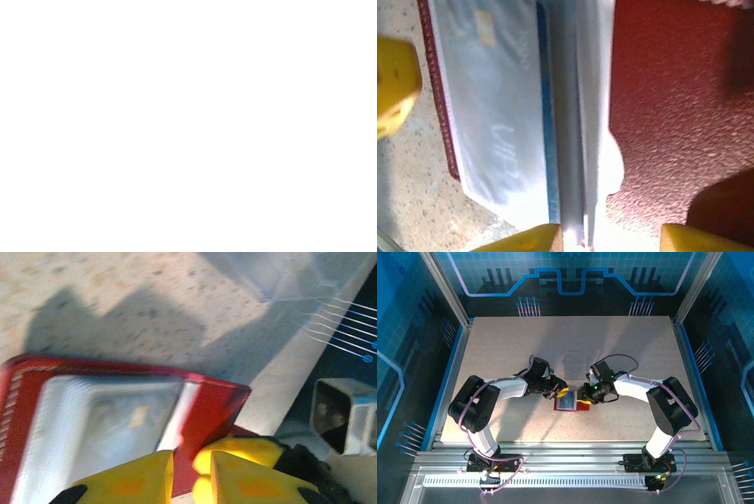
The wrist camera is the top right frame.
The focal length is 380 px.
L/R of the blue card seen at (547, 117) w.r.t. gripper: left
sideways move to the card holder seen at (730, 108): right: 2.6cm
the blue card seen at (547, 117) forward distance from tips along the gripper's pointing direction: 3.0cm
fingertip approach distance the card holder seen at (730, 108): 0.5cm
